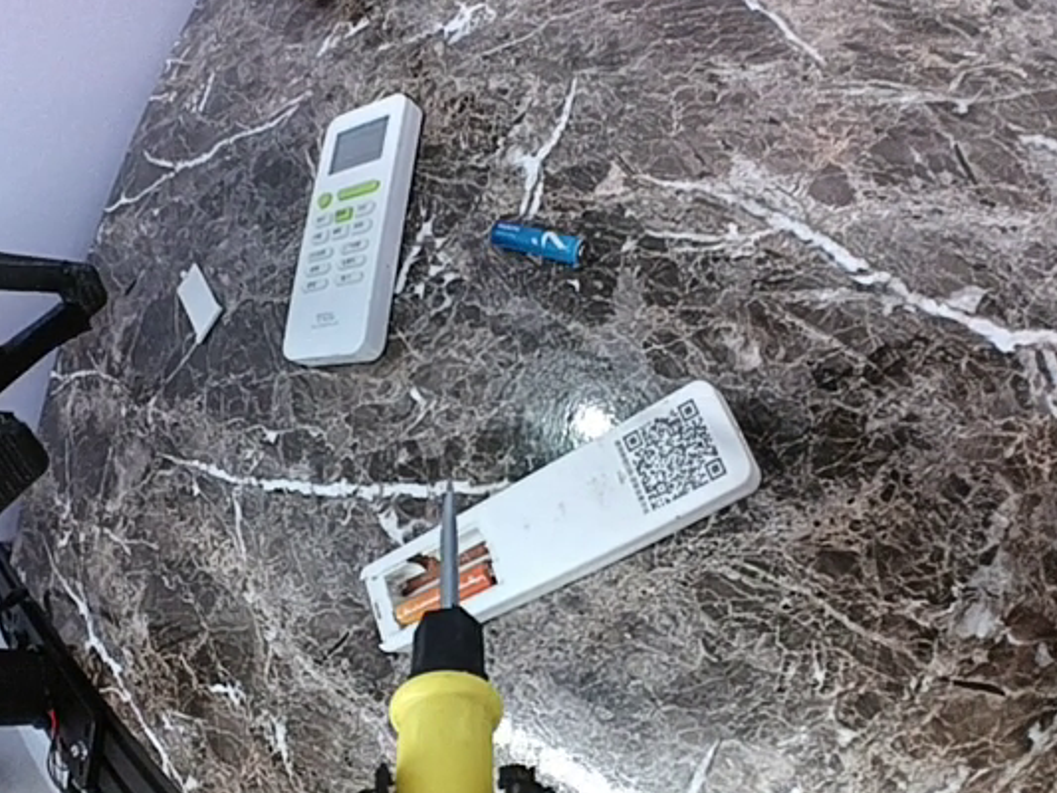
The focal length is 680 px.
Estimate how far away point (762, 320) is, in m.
0.20
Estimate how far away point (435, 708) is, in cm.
10.2
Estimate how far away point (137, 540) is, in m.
0.41
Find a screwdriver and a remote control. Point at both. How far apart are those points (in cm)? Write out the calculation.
Screwdriver: at (445, 712), depth ≈ 10.1 cm
Remote control: at (344, 284), depth ≈ 29.7 cm
Difference across the image ≈ 13.1 cm
Depth difference = 29.7 − 10.1 = 19.6 cm
Straight-line distance = √(difference across the image² + depth difference²) = √(13.1² + 19.6²) = 23.6 cm
